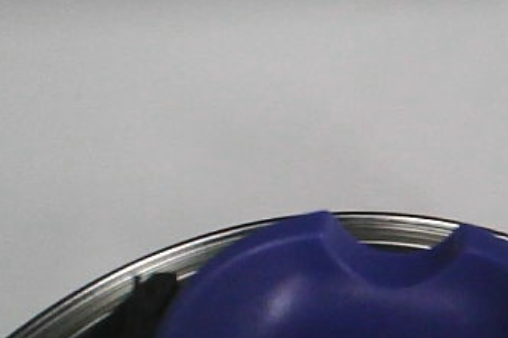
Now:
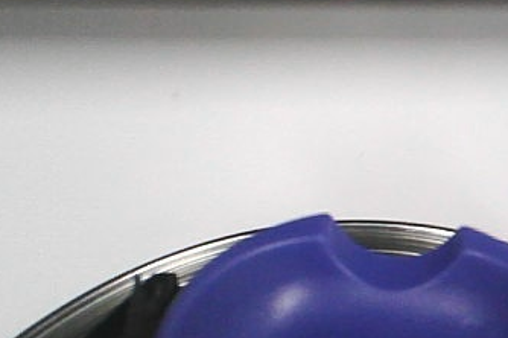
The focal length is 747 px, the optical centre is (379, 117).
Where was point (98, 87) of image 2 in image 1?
out of view
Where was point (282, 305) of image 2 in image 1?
moved
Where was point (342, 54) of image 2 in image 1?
out of view
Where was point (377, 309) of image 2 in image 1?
moved
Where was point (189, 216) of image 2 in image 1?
out of view
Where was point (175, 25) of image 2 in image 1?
out of view
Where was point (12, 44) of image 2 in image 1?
out of view
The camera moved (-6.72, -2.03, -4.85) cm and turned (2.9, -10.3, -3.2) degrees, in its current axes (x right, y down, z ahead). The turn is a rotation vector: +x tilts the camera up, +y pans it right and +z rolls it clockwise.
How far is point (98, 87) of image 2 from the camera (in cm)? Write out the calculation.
Same point in image 1: out of view, so can't triangulate
Depth ≈ 38.5 cm
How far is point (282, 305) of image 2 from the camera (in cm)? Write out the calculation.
Same point in image 1: it moved, so can't triangulate
Depth ≈ 10.5 cm
